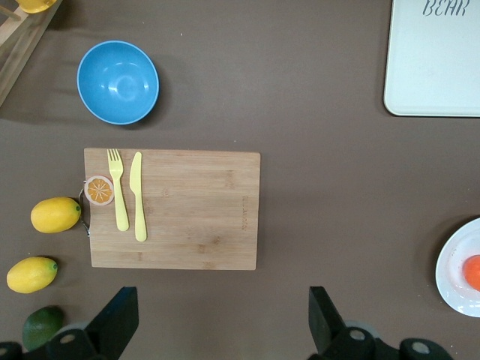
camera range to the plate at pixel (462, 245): 59.4 centimeters
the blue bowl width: 13.4 centimeters
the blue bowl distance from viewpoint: 52.1 centimeters
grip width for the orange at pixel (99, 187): 5.4 centimeters
